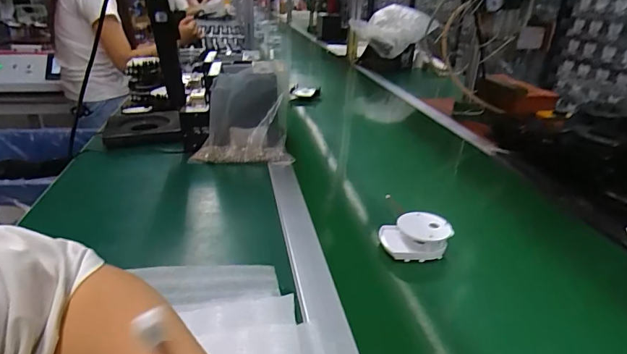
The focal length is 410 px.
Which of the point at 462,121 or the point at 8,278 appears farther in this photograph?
the point at 462,121

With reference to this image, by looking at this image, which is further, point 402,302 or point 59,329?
point 402,302

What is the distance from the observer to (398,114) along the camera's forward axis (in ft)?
5.532

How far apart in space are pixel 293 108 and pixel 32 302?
1.003 meters

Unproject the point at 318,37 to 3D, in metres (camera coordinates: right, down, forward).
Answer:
(0.031, -0.897, 2.625)

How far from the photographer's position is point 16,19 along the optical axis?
2013 millimetres

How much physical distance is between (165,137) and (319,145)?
574mm

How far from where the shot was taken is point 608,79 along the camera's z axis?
2195 mm

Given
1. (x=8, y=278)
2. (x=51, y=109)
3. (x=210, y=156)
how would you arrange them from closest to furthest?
(x=8, y=278) → (x=210, y=156) → (x=51, y=109)

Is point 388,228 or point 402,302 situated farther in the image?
point 402,302

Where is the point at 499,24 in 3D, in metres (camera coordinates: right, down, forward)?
(0.410, -0.337, 0.911)

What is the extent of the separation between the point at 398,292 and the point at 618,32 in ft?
6.305

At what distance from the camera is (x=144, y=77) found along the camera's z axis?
102.2cm

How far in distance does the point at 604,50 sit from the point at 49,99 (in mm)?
2813

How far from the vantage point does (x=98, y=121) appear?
58.88 inches

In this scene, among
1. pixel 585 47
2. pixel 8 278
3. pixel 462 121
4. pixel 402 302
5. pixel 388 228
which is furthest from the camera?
pixel 585 47

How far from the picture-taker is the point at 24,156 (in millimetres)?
1300

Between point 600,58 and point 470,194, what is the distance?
5.655 feet

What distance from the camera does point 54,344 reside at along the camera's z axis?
28.0cm

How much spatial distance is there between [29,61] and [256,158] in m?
1.669

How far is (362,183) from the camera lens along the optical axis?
1.326 m

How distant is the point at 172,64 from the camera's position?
0.806 m

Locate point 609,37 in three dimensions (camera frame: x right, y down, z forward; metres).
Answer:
(1.531, -0.722, 2.148)
